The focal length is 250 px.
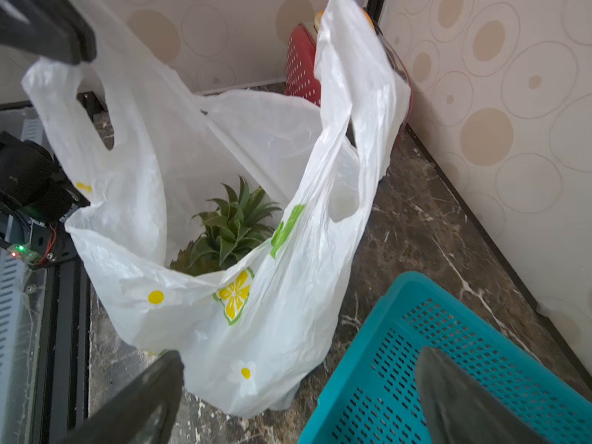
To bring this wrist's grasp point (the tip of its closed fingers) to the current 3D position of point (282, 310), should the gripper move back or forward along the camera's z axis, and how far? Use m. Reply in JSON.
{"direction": "forward", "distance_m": 0.117}

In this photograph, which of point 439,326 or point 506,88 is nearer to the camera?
point 439,326

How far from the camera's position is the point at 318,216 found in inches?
7.21

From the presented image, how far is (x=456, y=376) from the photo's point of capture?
74 mm

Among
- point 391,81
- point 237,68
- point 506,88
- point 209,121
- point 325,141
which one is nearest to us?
point 391,81

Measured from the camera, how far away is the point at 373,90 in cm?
13.8

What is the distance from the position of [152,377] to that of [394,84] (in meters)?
0.159

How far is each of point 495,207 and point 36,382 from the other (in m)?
0.812

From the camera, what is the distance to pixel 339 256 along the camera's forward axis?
0.576 feet

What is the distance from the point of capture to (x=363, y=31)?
13.1 cm

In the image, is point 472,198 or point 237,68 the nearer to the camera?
point 472,198

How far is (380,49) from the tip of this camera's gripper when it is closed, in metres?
0.147

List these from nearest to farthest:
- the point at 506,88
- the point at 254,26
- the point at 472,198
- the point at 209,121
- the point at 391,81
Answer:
the point at 391,81
the point at 209,121
the point at 506,88
the point at 472,198
the point at 254,26

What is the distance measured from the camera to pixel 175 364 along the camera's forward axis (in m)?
0.091

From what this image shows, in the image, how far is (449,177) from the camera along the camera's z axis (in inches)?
22.91

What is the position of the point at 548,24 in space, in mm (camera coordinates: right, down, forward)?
(376, -274, 357)

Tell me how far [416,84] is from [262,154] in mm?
556

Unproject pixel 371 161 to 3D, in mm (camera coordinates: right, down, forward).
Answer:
(45, -34, 146)

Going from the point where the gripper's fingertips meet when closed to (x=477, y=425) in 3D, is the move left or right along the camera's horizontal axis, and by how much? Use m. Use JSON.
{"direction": "right", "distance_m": 0.044}

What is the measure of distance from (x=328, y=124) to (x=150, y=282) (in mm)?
192

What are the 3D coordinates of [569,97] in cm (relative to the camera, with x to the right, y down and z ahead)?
(40.6, -17.3, 35.6)

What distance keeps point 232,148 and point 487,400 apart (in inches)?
8.67

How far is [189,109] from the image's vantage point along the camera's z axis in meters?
0.194

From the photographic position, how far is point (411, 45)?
1.944 ft

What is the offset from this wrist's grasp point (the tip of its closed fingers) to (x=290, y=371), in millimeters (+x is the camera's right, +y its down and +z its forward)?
(-8, 73, 125)

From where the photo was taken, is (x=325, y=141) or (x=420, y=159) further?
(x=420, y=159)

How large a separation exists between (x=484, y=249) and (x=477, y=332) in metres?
0.229
